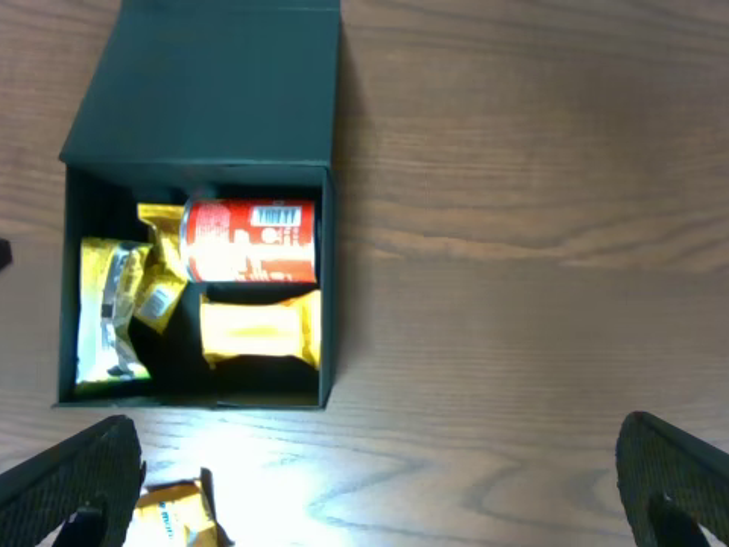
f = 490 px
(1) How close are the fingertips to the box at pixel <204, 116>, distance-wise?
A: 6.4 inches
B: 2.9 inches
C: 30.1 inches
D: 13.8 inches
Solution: D
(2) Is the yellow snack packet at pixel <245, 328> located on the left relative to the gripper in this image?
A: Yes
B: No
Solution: A
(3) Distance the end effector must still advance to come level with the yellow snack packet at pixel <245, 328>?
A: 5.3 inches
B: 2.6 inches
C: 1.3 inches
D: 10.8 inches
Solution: D
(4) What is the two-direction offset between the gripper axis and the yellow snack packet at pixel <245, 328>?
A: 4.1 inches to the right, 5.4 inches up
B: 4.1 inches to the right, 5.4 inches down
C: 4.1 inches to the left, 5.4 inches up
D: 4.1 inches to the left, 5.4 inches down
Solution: D
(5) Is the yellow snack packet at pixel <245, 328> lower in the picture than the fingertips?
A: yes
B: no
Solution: B
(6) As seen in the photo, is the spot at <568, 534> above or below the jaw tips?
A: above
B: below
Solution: B
